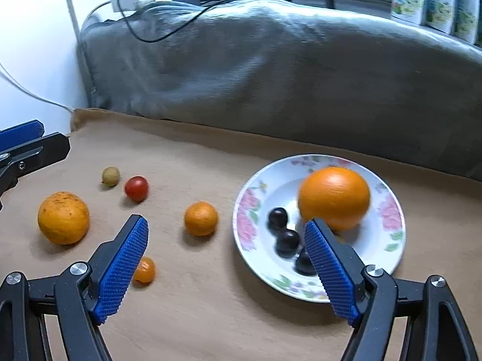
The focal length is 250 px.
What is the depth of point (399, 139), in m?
0.26
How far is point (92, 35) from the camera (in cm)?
39.1
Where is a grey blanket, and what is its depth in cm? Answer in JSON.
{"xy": [302, 63], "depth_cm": 25.2}
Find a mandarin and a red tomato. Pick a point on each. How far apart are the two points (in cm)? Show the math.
Mandarin: pixel (200, 218), depth ≈ 24.1 cm
Red tomato: pixel (136, 187), depth ≈ 29.5 cm
Offset across the image ≈ 9.0 cm
Depth offset = 29.5 − 24.1 = 5.4 cm
Distance = √(offset across the image² + depth offset²) = √(9.0² + 5.4²) = 10.5 cm
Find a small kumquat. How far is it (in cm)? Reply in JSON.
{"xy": [144, 270], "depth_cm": 21.1}
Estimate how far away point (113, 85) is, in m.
0.44
